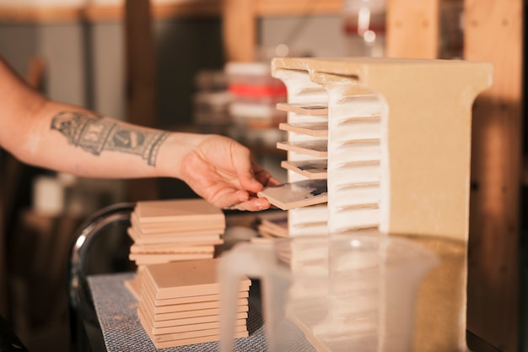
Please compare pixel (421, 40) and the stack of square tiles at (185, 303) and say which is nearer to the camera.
stack of square tiles at (185, 303)
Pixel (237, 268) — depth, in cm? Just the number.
99.0
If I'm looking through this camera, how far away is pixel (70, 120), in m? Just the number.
1.428
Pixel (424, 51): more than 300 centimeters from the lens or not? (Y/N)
N
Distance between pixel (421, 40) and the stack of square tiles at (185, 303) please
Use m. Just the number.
0.605
